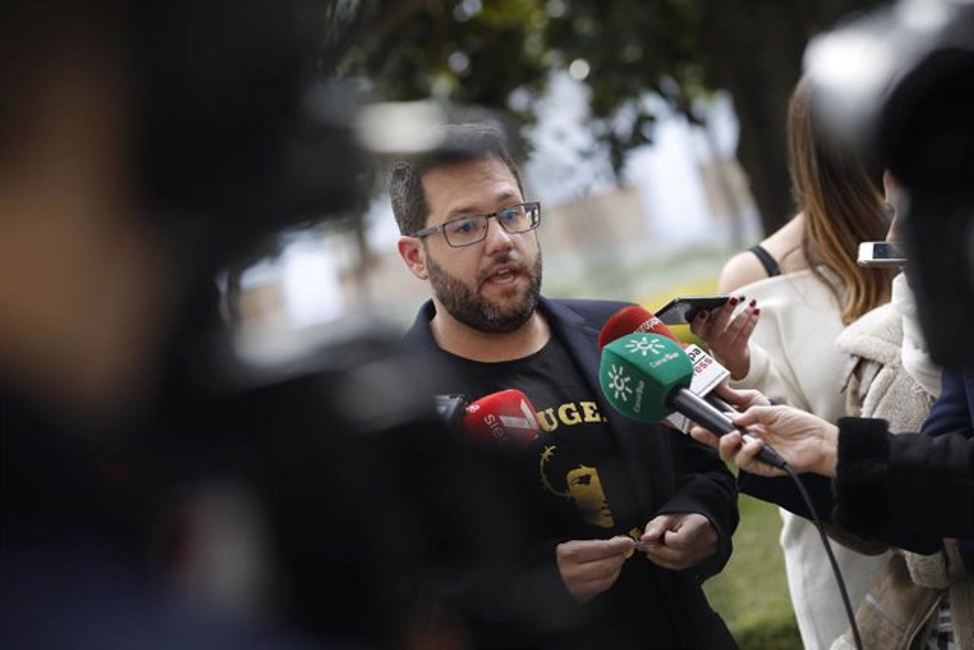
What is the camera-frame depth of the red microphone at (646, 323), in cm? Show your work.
Edges: (598, 344), (680, 341)
Physical size across the view ≈ 15.6 cm
Size in pixels = √((680 − 598)² + (344 − 341)²) = 82 px
Focal length ≈ 1250 px
Distance from the camera = focal length × physical size / size in pixels = 1250 × 15.6 / 82 = 237.8 cm
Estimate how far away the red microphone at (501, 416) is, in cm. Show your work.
Edges: (462, 418), (537, 418)
Physical size across the view ≈ 12.7 cm
Size in pixels = 537 − 462 = 75 px
Distance from the camera = focal length × physical size / size in pixels = 1250 × 12.7 / 75 = 211.7 cm
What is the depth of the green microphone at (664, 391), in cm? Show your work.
Edges: (603, 394), (781, 457)
Physical size across the view ≈ 31.2 cm
Size in pixels = √((781 − 603)² + (457 − 394)²) = 189 px
Distance from the camera = focal length × physical size / size in pixels = 1250 × 31.2 / 189 = 206.3 cm
